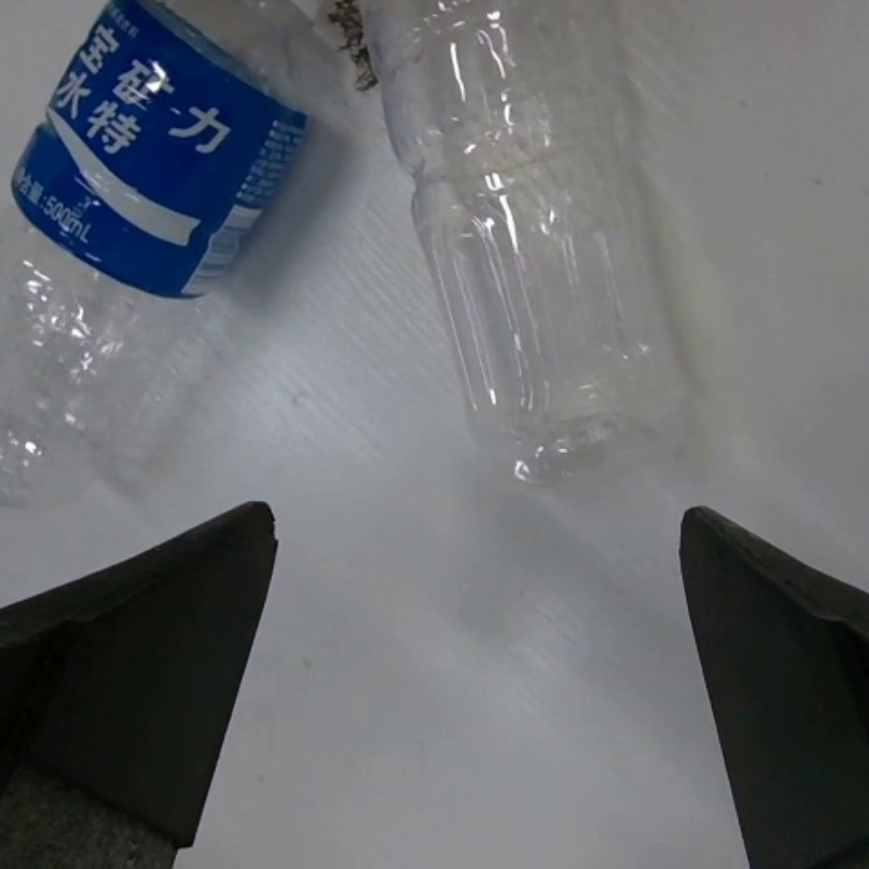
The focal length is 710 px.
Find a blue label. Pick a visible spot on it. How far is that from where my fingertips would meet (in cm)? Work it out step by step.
Where the fingertips would meet: pixel (473, 520), depth ≈ 14.9 cm
Blue label: pixel (156, 158), depth ≈ 19.4 cm
Ahead = object depth - fingertip depth = 19.4 - 14.9 = 4.5 cm
Right of the fingertips ≈ -8.9 cm
Down from the fingertips ≈ -9.4 cm
Distance = √(ahead² + right² + down²) = √(4.5² + (-8.9)² + (-9.4)²) = 13.7 cm
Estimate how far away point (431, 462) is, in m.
0.258
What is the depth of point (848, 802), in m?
0.077
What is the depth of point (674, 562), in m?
0.248
